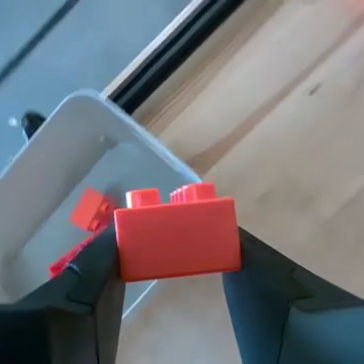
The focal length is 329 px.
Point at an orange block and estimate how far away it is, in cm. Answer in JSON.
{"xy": [178, 238], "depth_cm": 8.6}
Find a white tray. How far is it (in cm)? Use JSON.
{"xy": [0, 233], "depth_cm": 28.9}
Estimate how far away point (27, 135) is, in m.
0.31
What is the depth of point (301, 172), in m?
0.25
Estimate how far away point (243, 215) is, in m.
0.26
